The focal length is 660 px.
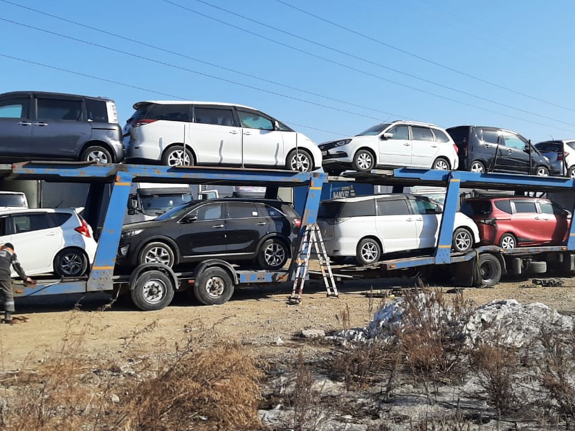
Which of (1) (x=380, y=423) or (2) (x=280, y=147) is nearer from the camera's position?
(1) (x=380, y=423)

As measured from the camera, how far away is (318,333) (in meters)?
10.0

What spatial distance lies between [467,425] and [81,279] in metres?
8.57

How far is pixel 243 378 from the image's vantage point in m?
4.47

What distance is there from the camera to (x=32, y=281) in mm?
11362

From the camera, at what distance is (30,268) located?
11553mm

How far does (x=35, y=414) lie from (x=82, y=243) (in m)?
8.58

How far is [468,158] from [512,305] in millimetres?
7222

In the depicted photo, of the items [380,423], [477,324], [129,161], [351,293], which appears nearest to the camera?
[380,423]

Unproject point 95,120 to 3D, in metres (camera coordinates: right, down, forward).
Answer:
(-3.52, -1.73, 12.18)

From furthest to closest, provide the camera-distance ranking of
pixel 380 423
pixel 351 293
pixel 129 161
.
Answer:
1. pixel 351 293
2. pixel 129 161
3. pixel 380 423

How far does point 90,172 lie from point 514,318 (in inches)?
289

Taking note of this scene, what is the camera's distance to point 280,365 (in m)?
7.85

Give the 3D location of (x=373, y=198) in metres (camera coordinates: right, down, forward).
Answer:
(1.91, -0.38, 14.58)

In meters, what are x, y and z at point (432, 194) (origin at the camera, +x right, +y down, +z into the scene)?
(4.31, -0.62, 19.69)

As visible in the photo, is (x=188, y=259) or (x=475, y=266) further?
(x=475, y=266)

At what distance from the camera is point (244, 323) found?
11.1 m

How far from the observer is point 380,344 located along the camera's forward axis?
792 cm

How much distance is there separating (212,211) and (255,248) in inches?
45.8

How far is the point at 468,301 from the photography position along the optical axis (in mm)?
8826

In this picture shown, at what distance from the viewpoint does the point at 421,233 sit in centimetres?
1512

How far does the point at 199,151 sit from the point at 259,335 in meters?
4.32

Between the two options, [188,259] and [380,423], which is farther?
[188,259]
